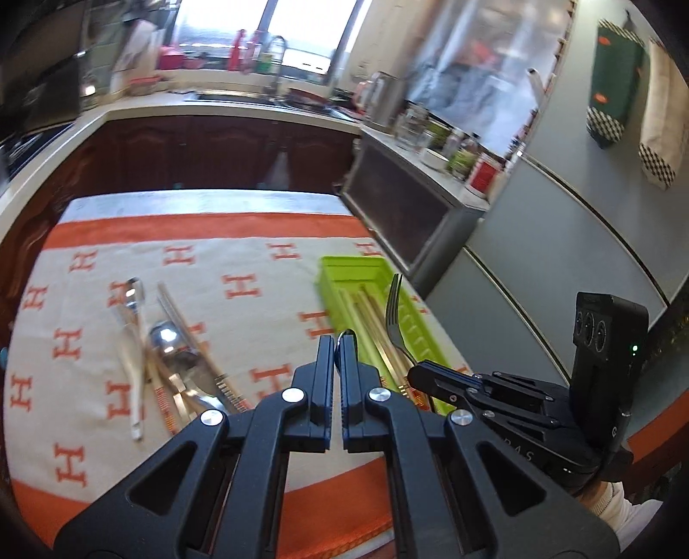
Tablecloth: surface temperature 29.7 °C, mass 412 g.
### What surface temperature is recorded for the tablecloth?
29.7 °C

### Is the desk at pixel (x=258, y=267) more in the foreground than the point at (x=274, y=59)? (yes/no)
yes

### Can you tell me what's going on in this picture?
In a kitchen, black gripper jaws reach over a cloth-covered table with a pile of cutlery and a green tray, while another black gripper holds a fork by the tray.

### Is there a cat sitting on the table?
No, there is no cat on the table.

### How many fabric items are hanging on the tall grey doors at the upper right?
Two fabric items are hanging there.

